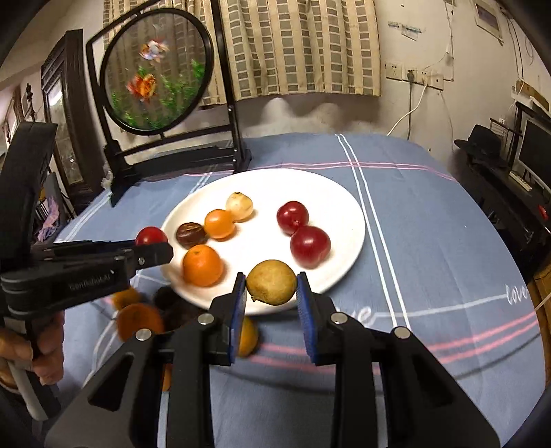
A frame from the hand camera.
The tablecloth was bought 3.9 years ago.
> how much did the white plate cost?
can't tell from the photo
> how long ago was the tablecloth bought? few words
3.9 years ago
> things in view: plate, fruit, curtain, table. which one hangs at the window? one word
curtain
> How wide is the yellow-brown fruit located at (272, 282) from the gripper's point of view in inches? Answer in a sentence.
That'd be about 1.1 inches.
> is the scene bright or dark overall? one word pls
bright
